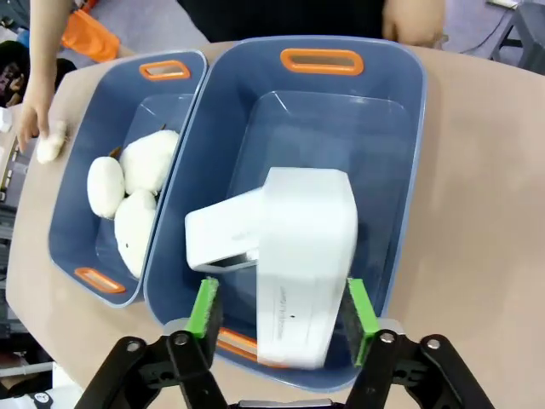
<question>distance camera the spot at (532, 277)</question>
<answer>21.3 centimetres.</answer>
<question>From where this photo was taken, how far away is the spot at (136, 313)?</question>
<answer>37.2 centimetres.</answer>
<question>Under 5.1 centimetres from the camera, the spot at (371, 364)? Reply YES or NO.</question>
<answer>NO</answer>
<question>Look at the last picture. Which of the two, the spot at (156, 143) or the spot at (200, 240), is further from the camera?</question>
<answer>the spot at (156, 143)</answer>
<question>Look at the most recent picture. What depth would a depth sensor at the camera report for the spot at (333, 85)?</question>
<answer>Roughly 30.1 centimetres.</answer>
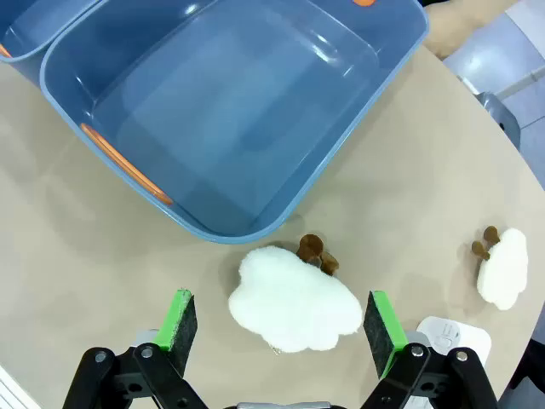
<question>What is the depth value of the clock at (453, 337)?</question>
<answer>About 21.6 centimetres from the camera.</answer>
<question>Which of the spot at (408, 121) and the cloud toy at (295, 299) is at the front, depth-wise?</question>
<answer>The cloud toy at (295, 299), I think.</answer>
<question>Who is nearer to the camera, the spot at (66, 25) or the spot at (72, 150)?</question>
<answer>The spot at (66, 25), by the look of it.</answer>
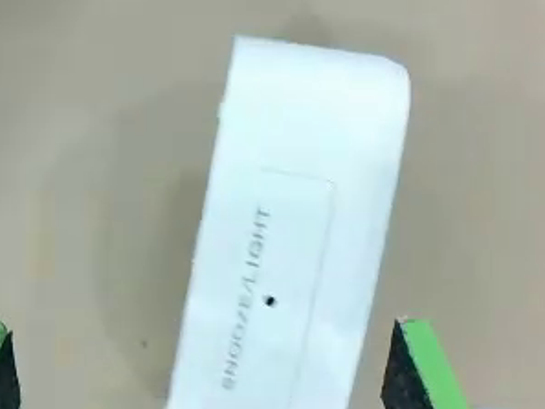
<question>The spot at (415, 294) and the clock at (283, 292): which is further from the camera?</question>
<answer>Probably the spot at (415, 294).</answer>
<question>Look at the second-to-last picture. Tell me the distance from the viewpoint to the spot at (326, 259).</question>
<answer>I'd say 23.2 centimetres.</answer>
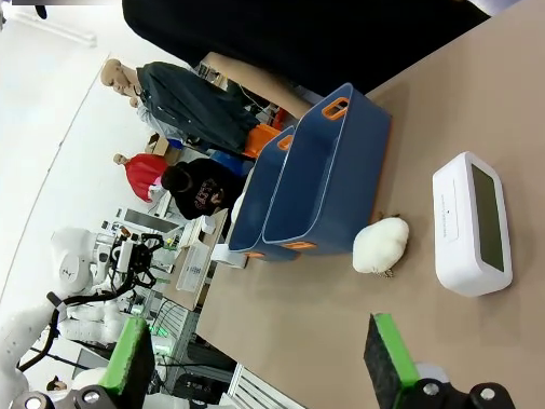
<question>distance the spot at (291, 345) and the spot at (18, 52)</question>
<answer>It's about 535.1 centimetres.</answer>
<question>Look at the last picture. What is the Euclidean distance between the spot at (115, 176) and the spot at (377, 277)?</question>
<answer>The distance is about 476.4 centimetres.</answer>
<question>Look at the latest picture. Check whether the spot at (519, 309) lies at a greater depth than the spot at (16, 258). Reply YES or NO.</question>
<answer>NO</answer>
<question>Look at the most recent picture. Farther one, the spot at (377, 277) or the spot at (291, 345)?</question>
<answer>The spot at (291, 345) is more distant.</answer>
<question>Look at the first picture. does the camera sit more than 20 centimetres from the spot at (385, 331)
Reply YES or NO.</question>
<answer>NO</answer>
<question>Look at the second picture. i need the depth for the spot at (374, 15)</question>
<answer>Somewhere near 26.1 centimetres.</answer>
